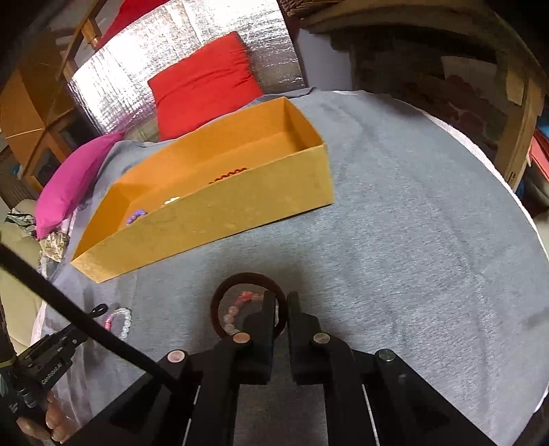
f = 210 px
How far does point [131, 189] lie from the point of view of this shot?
Point [131, 189] sits about 33.9 cm away.
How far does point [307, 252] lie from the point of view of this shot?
Point [307, 252] sits about 17.3 cm away.
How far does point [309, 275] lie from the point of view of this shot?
Point [309, 275] sits about 16.0 cm away.
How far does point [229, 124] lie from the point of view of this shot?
Point [229, 124] sits about 28.8 cm away.
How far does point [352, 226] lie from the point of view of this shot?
Point [352, 226] sits about 17.5 cm away.
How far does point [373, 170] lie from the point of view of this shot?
Point [373, 170] sits about 20.4 cm away.
